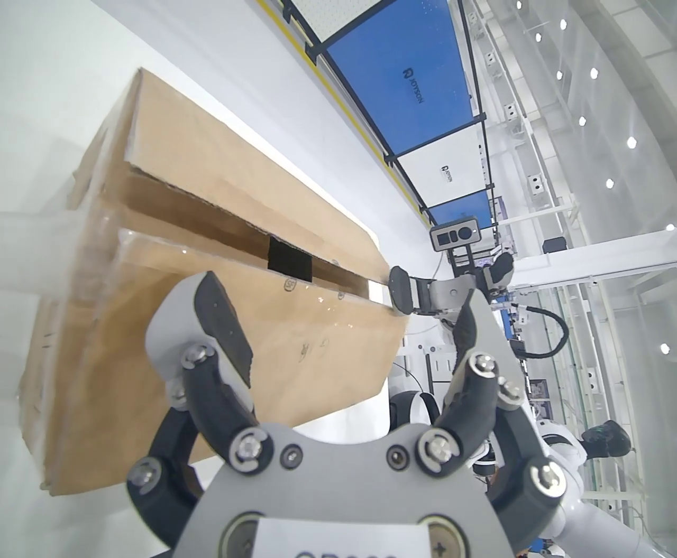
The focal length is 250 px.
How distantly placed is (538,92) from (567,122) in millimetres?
821

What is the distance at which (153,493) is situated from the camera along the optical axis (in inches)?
2.39

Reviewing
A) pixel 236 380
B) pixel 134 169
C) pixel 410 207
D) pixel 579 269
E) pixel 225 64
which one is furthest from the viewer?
pixel 579 269

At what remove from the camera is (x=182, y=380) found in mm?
83

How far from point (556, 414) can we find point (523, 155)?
5371 millimetres

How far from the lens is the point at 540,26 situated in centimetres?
400.0

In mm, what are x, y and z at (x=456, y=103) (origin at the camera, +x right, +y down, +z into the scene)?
(1111, -1759, 2455)

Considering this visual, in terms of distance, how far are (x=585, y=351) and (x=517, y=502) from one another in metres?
7.183

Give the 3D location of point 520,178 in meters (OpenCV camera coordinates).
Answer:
(3.453, -1.985, 4.866)

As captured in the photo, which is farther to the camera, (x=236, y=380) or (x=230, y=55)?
(x=230, y=55)

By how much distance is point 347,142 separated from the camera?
2.311 metres

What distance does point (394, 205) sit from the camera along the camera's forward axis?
3174 millimetres

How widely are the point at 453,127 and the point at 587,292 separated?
5.164m

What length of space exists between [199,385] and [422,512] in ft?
0.221

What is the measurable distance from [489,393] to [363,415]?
0.592 metres

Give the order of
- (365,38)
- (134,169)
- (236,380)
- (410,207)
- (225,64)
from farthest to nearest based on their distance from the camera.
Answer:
(410,207) > (365,38) > (225,64) > (134,169) > (236,380)

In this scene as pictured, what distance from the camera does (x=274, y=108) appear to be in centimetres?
152.9

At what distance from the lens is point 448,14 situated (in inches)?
67.50

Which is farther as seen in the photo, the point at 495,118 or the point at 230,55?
the point at 495,118

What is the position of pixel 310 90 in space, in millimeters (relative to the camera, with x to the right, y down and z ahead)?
(-274, -1475, 1924)

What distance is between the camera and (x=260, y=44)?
150.3 cm

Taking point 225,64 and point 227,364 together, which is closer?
point 227,364

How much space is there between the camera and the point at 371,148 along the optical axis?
2.806m
